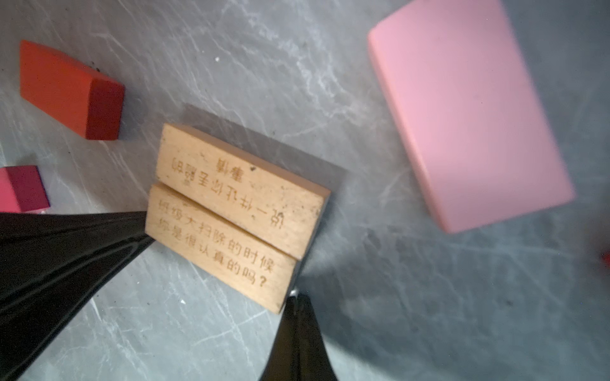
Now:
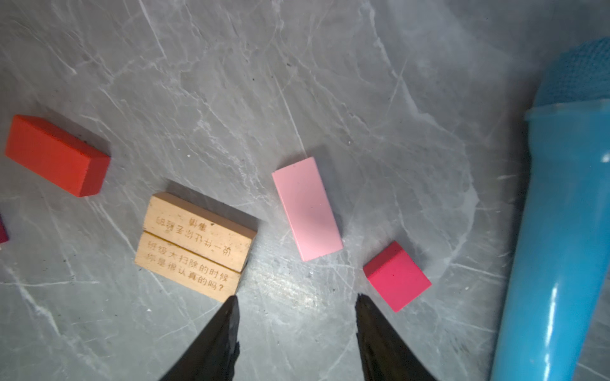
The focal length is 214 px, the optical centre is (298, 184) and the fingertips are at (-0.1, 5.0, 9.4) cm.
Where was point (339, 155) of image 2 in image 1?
out of view
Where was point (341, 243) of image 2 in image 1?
[570, 185]
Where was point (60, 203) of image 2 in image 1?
[84, 158]
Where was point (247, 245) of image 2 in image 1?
[315, 210]
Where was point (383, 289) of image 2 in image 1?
out of view
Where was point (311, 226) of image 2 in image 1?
[475, 146]
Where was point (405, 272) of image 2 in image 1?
out of view
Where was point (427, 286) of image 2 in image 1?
out of view
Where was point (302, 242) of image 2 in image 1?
[449, 188]
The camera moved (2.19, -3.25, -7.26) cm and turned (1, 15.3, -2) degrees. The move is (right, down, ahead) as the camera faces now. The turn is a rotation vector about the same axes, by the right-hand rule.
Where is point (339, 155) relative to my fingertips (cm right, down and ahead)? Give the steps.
In image 1: out of view, so can't triangulate
Estimated depth ≈ 14.8 cm
Right of the camera = (x − centre x) × depth / focal length = (339 − 298) × 14.8 / 214 = 2.8 cm
Down from the camera = (y − centre y) × depth / focal length = (155 − 184) × 14.8 / 214 = -2.0 cm
Offset = (right, down, depth) − fingertips = (2.8, -2.0, 14.8) − (-0.1, 5.0, 9.4) = (2.9, -7.0, 5.4) cm
If I closed now, would that point be between the fingertips? no
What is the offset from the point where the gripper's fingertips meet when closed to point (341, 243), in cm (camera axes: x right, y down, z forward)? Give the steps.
In image 1: (570, 185)
Lens distortion: small
With the camera's turn undone = (570, 185) rotated by (-1, -15.3, 2) degrees = (456, 195)
Disparity in x = 456 − 341 = 115 px
Pixels from centre = 456 − 298 = 158 px
Depth = (focal length × move right − pixels from centre × move ahead) / disparity = (214 × 2.19 − 158 × (-7.26)) / 115 = (468.66 − (-1147.08)) / 115 = 1615.74 / 115 = 14.0 cm
Right of the camera ≈ 2.8 cm
Down from the camera ≈ 3.6 cm
Offset = (right, down, depth) − fingertips = (2.8, 3.6, 14.0) − (-0.1, 5.0, 9.4) = (2.9, -1.4, 4.6) cm
If I closed now, would that point be between the fingertips? no
